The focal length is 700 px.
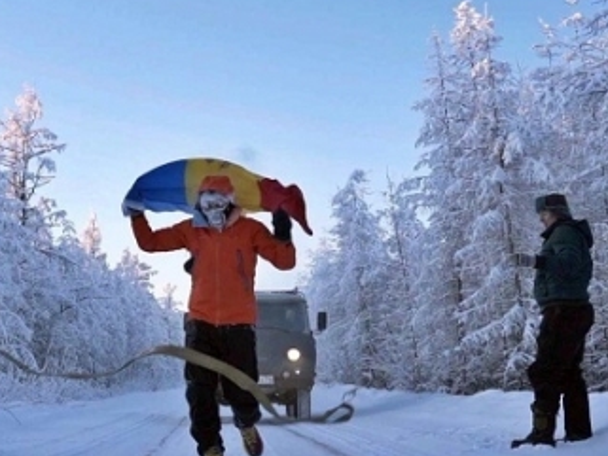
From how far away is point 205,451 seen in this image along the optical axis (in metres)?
4.65

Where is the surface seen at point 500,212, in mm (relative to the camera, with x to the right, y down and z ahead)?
(5994, -437, 22574)

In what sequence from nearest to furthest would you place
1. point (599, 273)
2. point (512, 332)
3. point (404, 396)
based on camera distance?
point (404, 396)
point (512, 332)
point (599, 273)

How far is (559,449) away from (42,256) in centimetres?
2535

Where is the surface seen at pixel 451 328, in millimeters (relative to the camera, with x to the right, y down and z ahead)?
(5327, 3702, 26304)

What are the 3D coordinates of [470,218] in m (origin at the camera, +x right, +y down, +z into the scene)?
(5.64, -0.29, 24.98)

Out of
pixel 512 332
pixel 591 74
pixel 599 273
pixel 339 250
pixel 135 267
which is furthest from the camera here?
pixel 135 267

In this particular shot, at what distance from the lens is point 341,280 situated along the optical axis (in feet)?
126

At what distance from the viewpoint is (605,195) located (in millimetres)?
23149

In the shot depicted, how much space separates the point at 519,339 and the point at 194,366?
18.1 meters

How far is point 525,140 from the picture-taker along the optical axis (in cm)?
2225

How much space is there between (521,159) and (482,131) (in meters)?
1.70

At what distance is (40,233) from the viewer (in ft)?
93.5

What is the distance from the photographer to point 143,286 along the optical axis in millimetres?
66058

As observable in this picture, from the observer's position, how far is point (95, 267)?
147 ft

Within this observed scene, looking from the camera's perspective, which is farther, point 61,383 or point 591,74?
point 61,383

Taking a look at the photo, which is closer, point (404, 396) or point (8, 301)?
point (404, 396)

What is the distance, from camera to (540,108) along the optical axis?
45.7 ft

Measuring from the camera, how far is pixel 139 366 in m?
45.3

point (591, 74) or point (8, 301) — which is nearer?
point (591, 74)

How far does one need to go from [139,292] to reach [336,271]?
26.8 m

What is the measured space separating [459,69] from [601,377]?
11.2 metres

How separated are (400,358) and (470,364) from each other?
12769 millimetres
